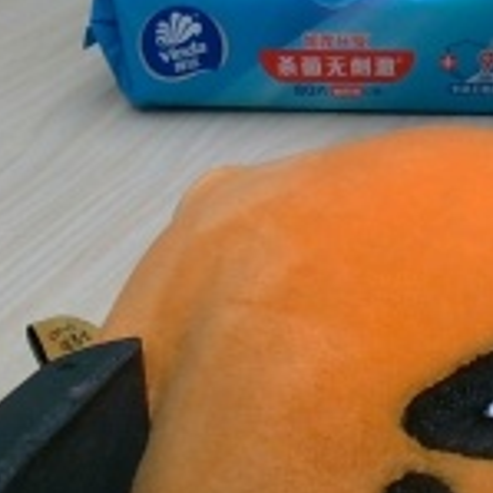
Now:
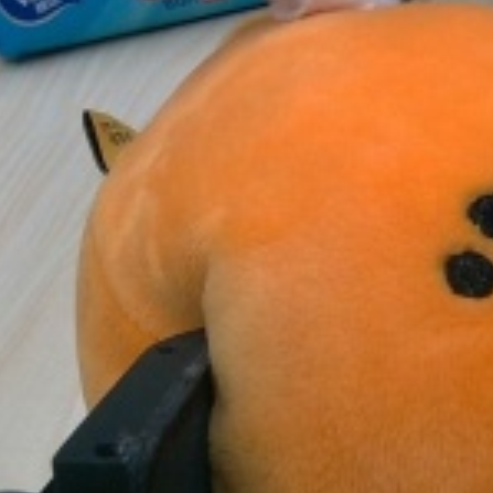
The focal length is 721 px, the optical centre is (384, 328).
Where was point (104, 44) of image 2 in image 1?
[227, 113]
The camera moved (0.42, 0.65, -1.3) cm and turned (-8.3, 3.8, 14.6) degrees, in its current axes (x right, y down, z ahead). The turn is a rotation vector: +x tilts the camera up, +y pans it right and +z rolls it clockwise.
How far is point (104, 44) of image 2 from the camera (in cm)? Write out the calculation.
Match in image 1: (227, 113)
Lens distortion: small
Corrected for the turn = (227, 113) rotated by (8.3, -3.8, -14.6) degrees = (100, 46)
Shift in x = 100 - 104 = -4 px, too small to triangulate
Depth ≈ 30.2 cm
